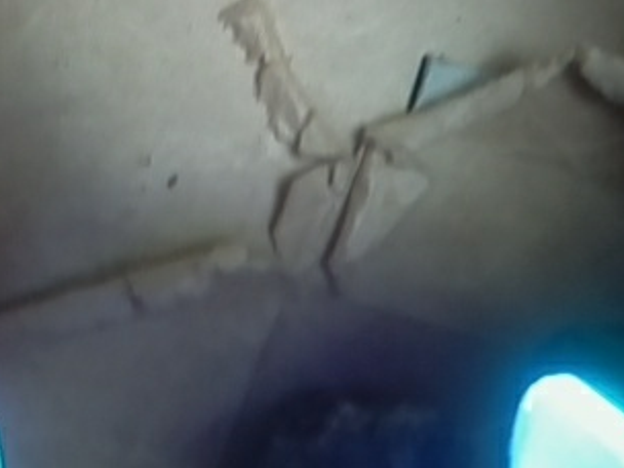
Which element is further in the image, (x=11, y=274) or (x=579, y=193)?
(x=579, y=193)

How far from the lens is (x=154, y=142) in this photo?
9.0 centimetres

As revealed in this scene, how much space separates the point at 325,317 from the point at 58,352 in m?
0.04

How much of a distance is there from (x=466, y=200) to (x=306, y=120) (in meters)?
0.03

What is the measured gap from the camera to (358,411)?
0.10m

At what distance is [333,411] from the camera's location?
0.11 metres

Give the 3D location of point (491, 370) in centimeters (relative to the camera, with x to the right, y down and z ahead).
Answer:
(2.9, 2.2, 11.5)

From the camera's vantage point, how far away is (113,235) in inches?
3.61

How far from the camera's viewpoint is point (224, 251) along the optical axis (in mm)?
97

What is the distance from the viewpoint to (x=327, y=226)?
3.92 inches

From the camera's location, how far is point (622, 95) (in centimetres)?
9.1

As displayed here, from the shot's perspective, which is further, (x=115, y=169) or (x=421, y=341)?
(x=421, y=341)

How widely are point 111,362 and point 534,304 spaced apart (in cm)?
6.6

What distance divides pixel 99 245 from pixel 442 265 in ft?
0.17

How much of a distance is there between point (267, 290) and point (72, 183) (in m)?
0.03

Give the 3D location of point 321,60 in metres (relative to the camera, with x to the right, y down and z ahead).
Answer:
(0.002, -0.024, 0.095)

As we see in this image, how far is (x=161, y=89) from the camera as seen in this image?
89mm

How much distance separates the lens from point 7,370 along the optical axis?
9.1 centimetres

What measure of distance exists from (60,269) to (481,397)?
69mm

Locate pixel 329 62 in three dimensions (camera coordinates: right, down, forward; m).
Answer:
(0.003, -0.024, 0.095)
